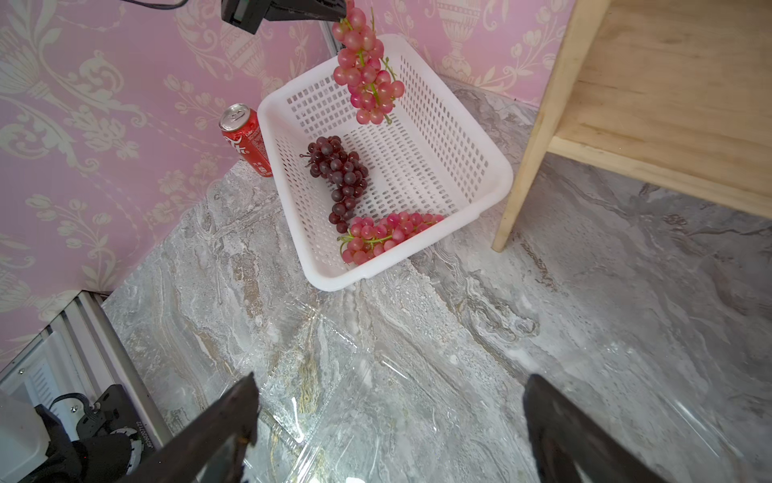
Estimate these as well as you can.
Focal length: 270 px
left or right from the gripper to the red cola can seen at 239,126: left
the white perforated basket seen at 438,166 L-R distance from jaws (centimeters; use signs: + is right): 8.2
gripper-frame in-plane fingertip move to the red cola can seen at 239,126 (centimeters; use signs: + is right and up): [-23.0, 4.3]
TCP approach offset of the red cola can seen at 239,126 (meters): 0.382
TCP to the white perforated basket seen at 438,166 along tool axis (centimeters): 38.2
